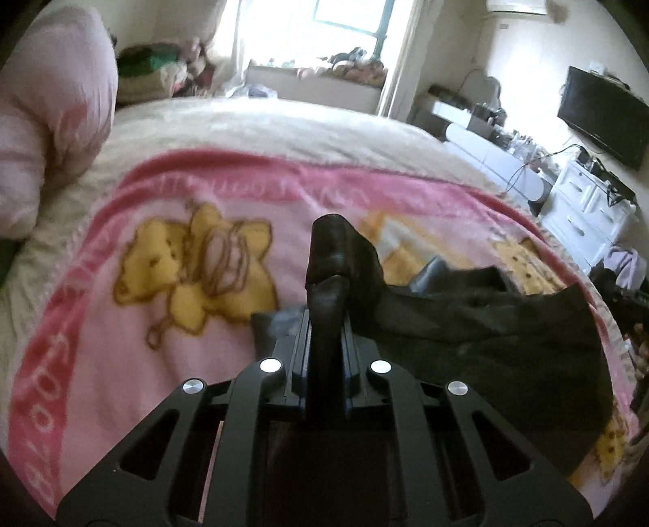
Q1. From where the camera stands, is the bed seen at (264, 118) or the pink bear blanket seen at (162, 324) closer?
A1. pink bear blanket

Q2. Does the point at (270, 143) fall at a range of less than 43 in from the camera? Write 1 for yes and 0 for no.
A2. 1

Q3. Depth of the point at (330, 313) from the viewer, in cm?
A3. 10.5

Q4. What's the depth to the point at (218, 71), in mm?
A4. 1597

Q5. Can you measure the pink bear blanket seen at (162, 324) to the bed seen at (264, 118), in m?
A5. 0.883

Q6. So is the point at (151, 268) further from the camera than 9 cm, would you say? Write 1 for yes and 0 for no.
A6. 1

